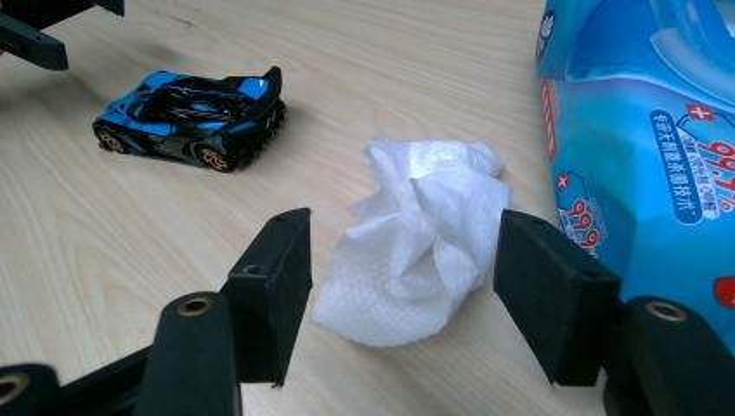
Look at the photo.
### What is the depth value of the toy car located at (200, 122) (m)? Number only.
0.228

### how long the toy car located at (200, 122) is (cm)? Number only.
12.9

